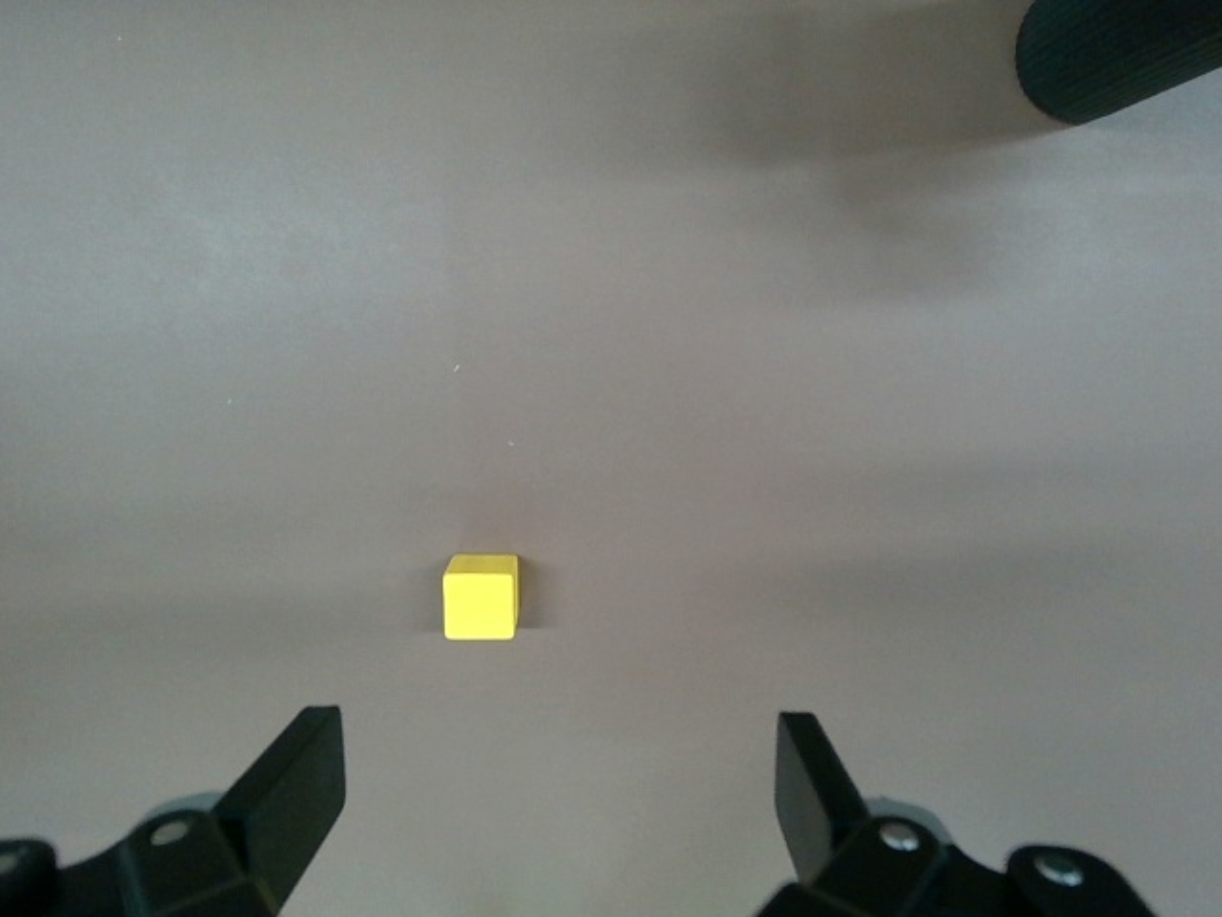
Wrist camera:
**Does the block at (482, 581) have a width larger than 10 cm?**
no

